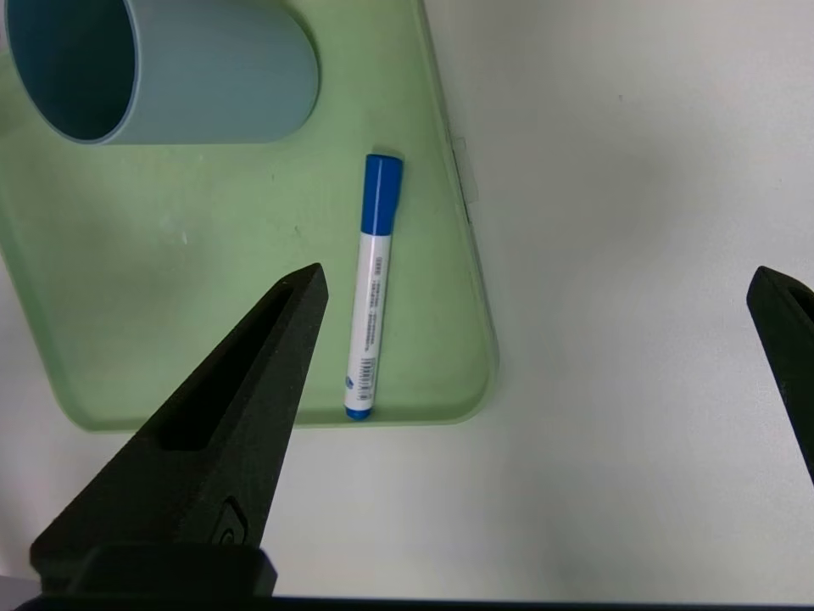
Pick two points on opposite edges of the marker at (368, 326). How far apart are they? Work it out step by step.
Physical size ~ 14.4 cm
Edge pixels: (360, 419), (385, 155)
Apparent size = sqrt((385 - 360)**2 + (419 - 155)**2) = 265 px
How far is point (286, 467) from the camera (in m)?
0.364
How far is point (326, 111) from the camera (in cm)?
28.5
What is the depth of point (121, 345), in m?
0.398
